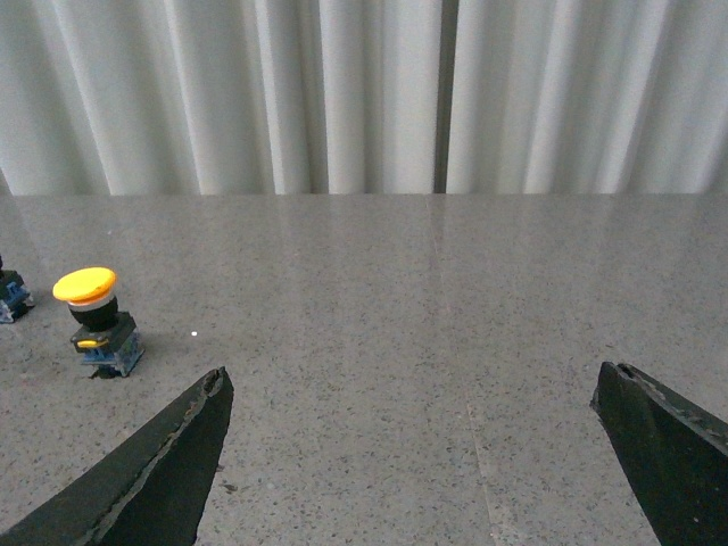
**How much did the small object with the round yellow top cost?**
The photo doesn't show a price, so I can't tell what it cost.

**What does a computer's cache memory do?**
It keeps recently or often used data close to the processor so it can be reached faster.

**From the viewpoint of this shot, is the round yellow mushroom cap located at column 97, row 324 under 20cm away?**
No

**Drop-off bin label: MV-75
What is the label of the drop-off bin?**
The drop-off bin's label is MV-75.

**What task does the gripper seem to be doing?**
It may be getting ready to pick up one of the small objects on the left, but it isn't holding anything yet.

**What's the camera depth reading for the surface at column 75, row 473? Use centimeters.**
26.8cm

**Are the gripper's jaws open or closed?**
The jaws are open, with a wide gap between them.

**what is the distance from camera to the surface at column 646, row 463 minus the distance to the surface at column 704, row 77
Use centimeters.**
-52.7cm

